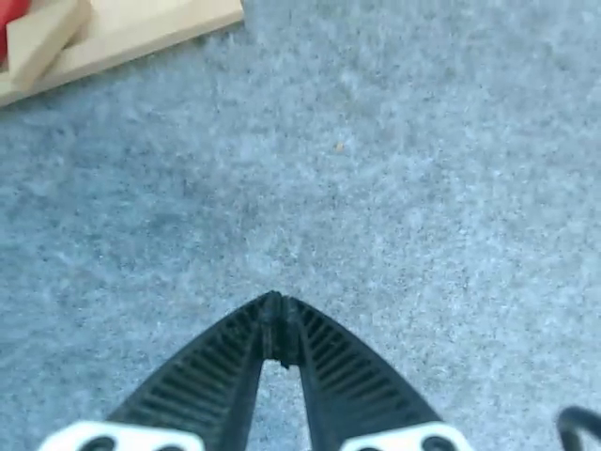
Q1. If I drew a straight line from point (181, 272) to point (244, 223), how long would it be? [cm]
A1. 3.6 cm

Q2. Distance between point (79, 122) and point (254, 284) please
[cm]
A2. 10.3 cm

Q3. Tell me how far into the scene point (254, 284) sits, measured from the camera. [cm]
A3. 18.9 cm

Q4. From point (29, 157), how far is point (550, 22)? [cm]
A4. 23.1 cm

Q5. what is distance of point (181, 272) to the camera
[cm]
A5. 18.9 cm

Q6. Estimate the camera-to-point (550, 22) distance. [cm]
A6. 18.0 cm

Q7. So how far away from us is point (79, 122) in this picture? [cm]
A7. 18.3 cm

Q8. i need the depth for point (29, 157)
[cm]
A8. 18.4 cm

